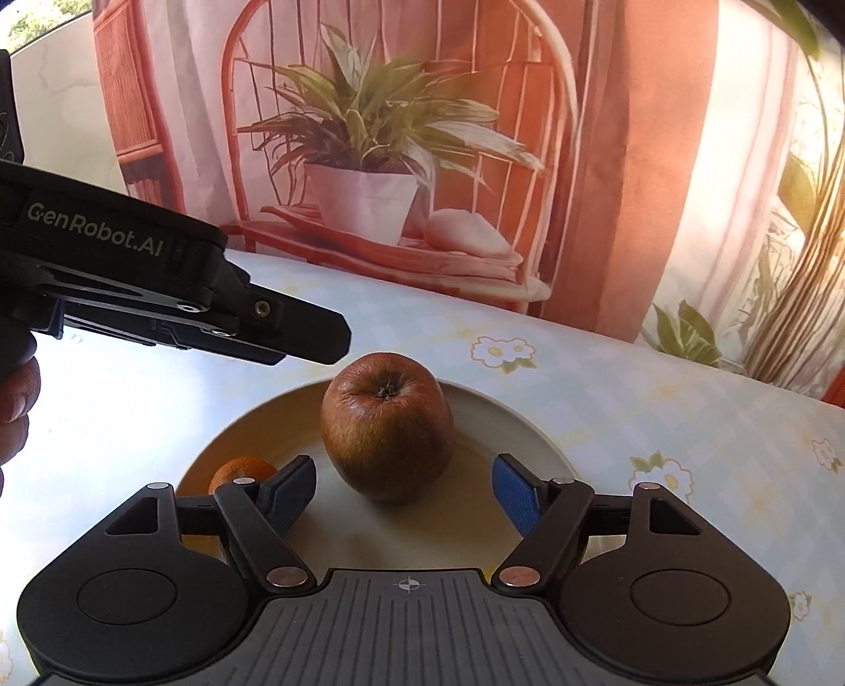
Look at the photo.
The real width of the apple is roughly 56 mm.
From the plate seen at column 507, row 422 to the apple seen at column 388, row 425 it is 67 mm.
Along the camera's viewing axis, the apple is 154 mm out.
